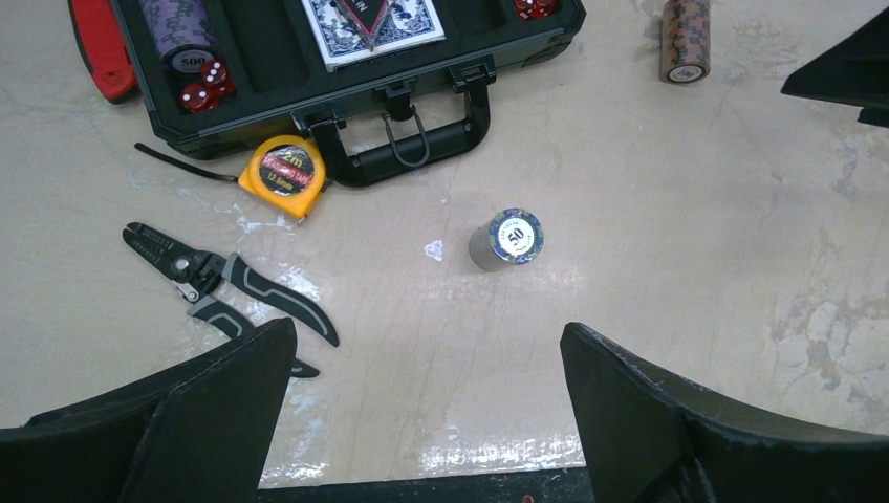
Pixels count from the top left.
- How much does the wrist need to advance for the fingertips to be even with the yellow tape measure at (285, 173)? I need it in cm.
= 19.2
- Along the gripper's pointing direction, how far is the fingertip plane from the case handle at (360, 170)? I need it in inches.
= 7.9
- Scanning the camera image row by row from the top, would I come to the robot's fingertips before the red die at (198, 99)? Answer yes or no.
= no
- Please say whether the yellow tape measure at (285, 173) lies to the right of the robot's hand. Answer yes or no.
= no
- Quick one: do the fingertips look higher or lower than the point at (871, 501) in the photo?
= higher
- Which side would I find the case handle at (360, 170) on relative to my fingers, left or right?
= left
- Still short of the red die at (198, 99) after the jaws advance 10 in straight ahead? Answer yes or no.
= no
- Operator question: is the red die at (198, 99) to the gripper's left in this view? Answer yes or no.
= yes
